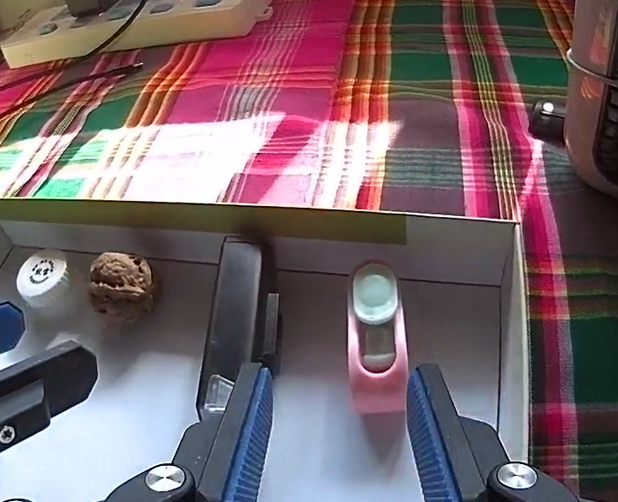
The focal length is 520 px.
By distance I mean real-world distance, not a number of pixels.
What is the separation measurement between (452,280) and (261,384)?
98mm

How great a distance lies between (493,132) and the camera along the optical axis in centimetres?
24.5

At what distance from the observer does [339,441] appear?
158 mm

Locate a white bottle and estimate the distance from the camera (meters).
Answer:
[44, 280], 0.199 meters

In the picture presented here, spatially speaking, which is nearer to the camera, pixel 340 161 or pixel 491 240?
pixel 491 240

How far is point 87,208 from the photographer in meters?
0.205

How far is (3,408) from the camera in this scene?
0.108 meters

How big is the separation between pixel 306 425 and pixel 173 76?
259 millimetres

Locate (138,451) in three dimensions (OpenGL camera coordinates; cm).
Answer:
(-6.0, -7.0, -16.5)

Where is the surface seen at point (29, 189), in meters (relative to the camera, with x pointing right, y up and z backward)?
(-0.167, 0.036, -0.275)

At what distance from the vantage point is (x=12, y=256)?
0.239 m

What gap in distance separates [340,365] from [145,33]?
1.039ft

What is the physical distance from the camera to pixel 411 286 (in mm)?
190

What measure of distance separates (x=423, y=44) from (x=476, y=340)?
221 millimetres

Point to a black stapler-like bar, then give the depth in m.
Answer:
(238, 308), 0.164 m

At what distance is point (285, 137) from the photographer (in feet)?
0.871

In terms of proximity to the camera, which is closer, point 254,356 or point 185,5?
point 254,356

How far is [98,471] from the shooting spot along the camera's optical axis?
0.161 metres

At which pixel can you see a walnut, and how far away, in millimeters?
[122,284], 183 millimeters

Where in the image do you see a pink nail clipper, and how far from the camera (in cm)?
(377, 350), 15.5 cm

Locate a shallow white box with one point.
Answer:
[511, 324]

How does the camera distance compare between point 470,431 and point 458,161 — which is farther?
point 458,161

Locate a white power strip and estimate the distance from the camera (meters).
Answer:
[145,24], 0.362 meters
